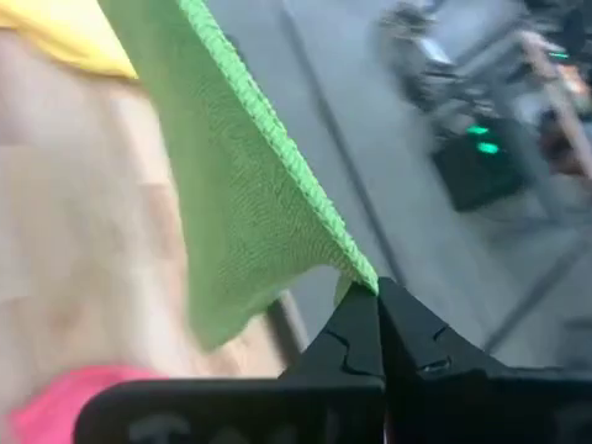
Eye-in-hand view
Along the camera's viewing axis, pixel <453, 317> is 2.27 metres out.
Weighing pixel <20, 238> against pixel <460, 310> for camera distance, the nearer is pixel <20, 238>.
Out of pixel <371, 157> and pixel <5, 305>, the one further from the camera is pixel <371, 157>.
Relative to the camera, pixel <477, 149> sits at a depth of 2.58 metres.
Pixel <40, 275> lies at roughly 0.39 metres from the camera.
